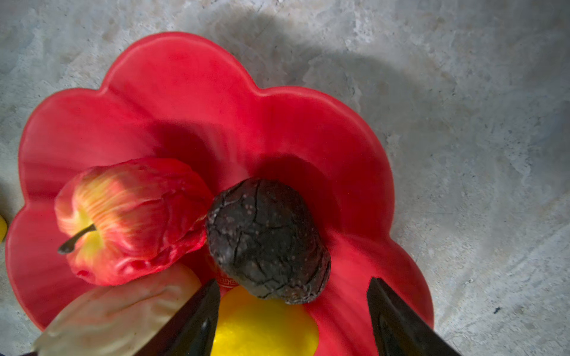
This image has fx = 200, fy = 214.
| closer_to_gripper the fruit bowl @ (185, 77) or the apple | the apple |
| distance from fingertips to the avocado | 24 millimeters |
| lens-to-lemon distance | 110 millimeters |
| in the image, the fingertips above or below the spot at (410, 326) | above |
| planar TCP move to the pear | left by 91 millimeters; down by 19 millimeters |
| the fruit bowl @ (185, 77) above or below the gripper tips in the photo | above |
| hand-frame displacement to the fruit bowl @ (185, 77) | left by 54 millimeters; up by 83 millimeters; forward by 53 millimeters |
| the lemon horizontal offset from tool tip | left by 14 millimeters |
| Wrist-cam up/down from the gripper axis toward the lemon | down |
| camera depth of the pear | 104 millimeters |
